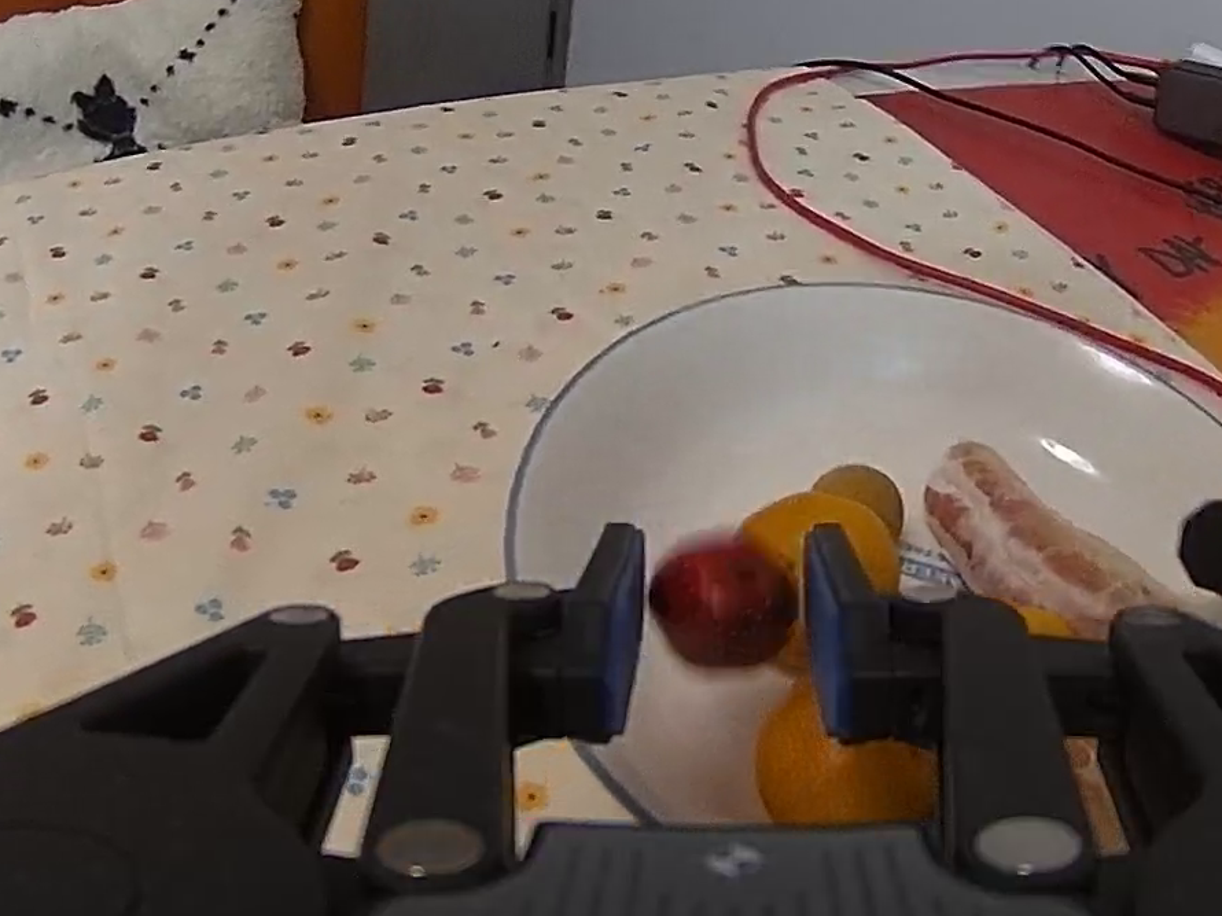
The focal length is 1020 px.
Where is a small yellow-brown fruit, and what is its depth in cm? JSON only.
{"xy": [864, 489], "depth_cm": 24.5}
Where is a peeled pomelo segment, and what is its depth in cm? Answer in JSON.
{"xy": [1033, 544], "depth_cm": 24.8}
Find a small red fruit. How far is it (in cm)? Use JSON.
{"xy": [724, 599], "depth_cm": 13.7}
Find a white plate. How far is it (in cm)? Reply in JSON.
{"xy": [744, 352], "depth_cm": 29.1}
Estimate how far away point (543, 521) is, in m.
0.220
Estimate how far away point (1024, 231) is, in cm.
44.0
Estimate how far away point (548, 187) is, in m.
0.419
